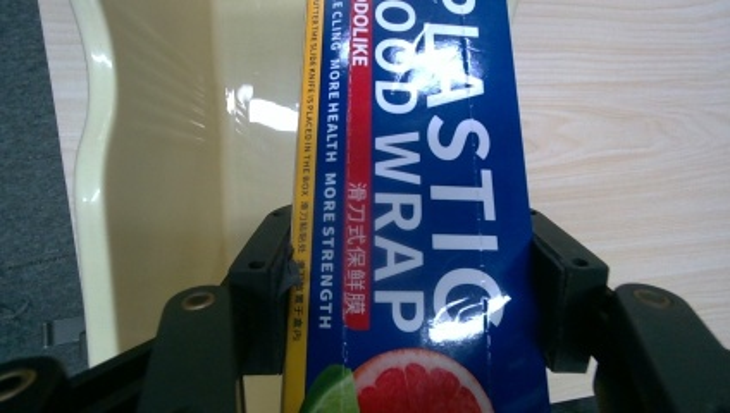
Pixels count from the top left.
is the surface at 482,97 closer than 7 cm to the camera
no
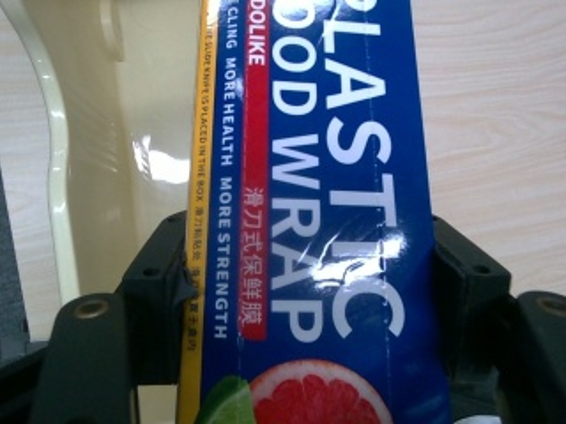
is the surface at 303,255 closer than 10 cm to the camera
yes
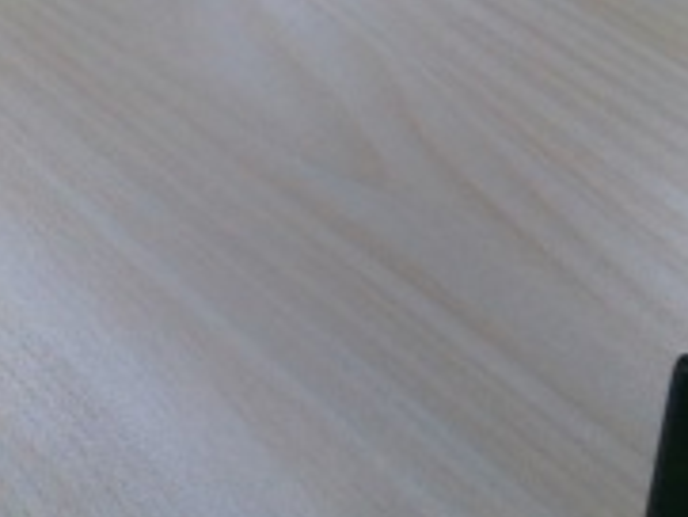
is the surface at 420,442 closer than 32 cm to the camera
yes
